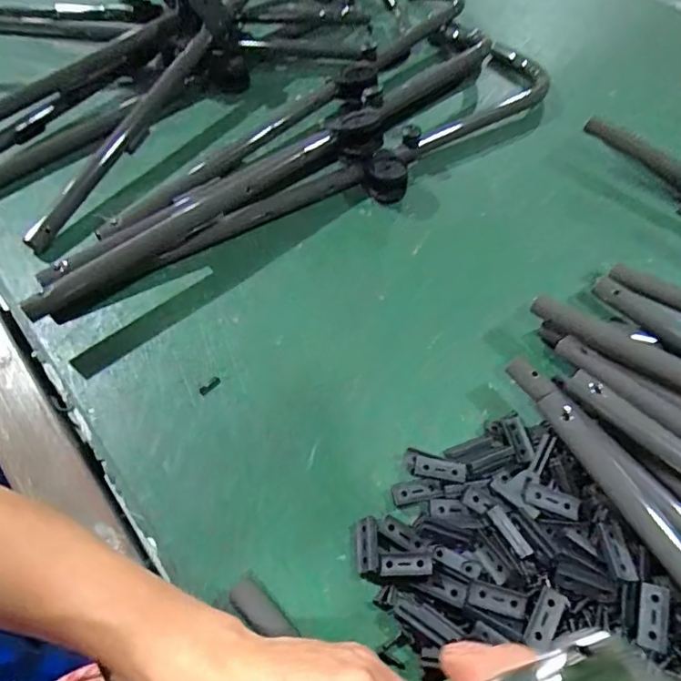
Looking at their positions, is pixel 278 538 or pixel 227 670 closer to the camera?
pixel 227 670

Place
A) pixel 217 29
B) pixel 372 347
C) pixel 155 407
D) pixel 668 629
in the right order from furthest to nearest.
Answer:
1. pixel 217 29
2. pixel 372 347
3. pixel 155 407
4. pixel 668 629

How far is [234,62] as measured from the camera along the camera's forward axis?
0.673 meters

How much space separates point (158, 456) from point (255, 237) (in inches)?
9.02

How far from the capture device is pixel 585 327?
1.369ft

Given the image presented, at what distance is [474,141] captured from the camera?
60.5 centimetres

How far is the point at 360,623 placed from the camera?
32.7cm

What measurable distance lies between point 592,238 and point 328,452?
343 mm

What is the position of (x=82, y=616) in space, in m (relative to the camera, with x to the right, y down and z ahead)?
(-0.131, 0.140, 0.268)

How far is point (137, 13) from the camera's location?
68.7 cm

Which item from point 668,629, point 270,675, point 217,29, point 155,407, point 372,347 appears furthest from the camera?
point 217,29

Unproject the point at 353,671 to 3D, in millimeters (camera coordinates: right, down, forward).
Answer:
(6, 157, 251)

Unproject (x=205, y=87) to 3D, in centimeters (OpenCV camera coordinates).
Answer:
(-16.3, -30.5, 63.6)

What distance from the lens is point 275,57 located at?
674 mm

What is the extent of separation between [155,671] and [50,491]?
0.161 meters

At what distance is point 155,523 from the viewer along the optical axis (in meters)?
0.355

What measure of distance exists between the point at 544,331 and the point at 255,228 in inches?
11.15

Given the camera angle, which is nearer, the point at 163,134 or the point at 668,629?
the point at 668,629

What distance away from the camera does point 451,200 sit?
0.540 meters

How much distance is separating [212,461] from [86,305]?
0.191 meters

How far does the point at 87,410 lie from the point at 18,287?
0.151m

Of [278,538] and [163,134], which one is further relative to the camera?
[163,134]

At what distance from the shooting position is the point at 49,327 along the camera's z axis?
44.5cm
